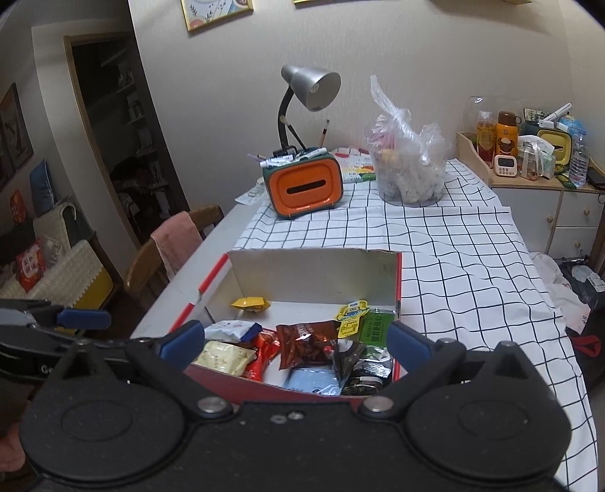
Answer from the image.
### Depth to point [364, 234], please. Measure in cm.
Roughly 61.3 cm

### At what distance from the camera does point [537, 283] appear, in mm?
Roughly 367 mm

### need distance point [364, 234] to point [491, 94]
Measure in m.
Roughly 0.793 m

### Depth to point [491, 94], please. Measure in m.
Roughly 0.718 m

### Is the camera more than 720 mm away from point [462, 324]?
No

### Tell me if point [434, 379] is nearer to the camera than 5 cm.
No

